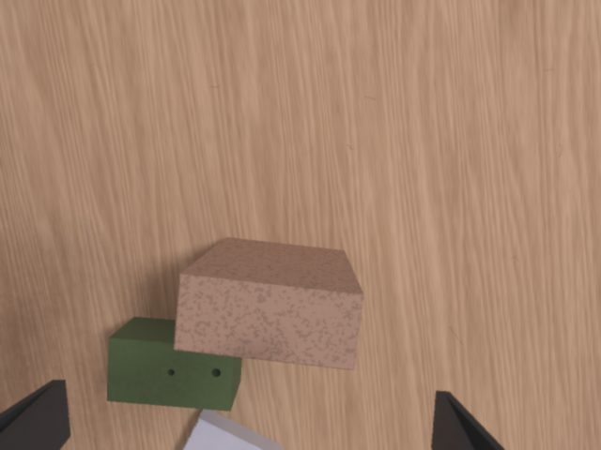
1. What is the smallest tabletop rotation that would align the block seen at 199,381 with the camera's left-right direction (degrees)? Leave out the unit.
4
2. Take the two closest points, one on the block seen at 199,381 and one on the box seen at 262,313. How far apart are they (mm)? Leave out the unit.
27
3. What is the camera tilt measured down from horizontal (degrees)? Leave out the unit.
83
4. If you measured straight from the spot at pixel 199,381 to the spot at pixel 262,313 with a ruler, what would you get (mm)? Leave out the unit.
112
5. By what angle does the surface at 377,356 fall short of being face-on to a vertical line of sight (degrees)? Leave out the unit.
0
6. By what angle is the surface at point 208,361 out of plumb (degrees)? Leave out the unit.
90
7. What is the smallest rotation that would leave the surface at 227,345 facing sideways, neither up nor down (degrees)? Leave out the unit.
90
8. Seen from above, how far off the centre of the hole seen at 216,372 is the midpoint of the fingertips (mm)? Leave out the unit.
81
